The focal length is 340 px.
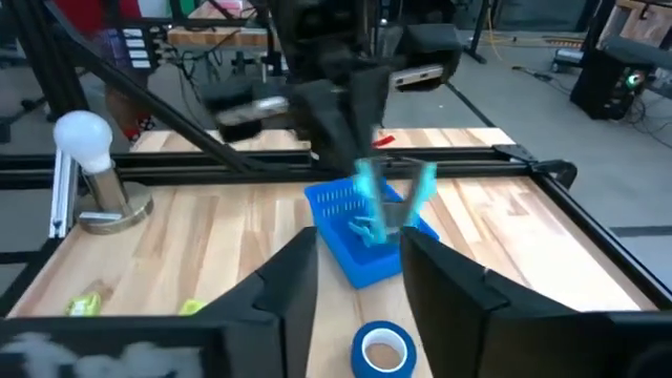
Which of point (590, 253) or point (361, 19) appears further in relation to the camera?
point (590, 253)

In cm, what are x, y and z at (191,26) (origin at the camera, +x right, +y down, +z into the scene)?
(-59.7, -67.1, 142.2)

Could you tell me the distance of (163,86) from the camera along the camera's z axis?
1.594 m

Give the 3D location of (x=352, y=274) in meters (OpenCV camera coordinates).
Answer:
(0.020, 0.099, 0.388)

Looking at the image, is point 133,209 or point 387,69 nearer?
point 387,69

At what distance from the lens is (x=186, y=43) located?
4.606 feet

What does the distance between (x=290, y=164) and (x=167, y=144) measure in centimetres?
24.8

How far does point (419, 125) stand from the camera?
105.72 inches

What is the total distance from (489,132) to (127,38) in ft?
4.868

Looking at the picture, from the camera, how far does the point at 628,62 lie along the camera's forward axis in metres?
2.659

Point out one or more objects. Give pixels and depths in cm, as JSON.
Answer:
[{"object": "blue basket", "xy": [357, 227], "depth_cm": 45.7}]

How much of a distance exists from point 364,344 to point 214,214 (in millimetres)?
286

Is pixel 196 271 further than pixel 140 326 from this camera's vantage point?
Yes

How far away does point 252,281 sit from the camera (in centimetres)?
7.0

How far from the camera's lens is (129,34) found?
142.2cm

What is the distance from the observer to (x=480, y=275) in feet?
0.237

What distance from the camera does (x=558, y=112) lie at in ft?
9.643

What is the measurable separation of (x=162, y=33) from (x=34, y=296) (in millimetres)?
1368
